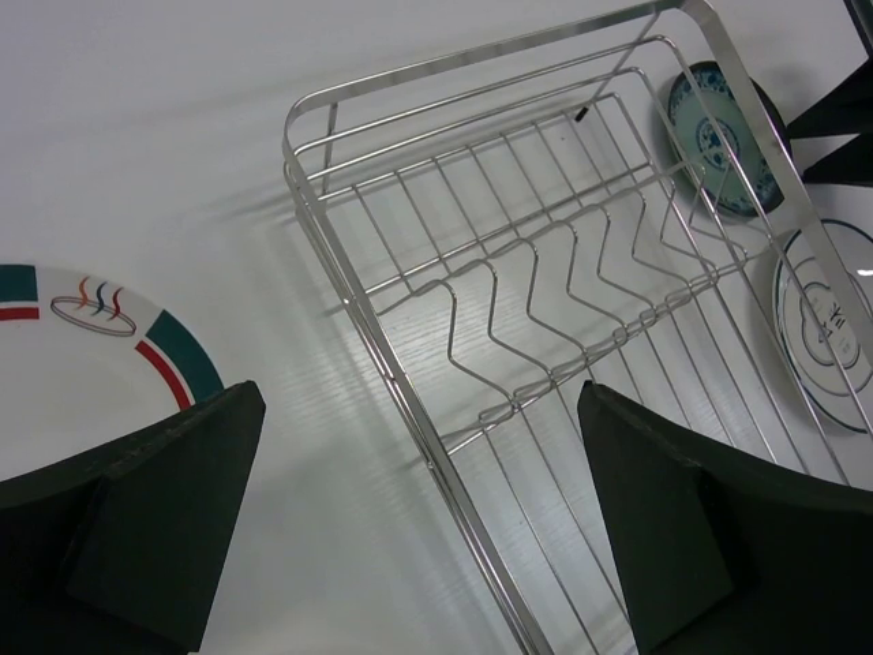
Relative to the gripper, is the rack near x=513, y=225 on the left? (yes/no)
No.

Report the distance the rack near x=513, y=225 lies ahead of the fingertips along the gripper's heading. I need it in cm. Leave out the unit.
23

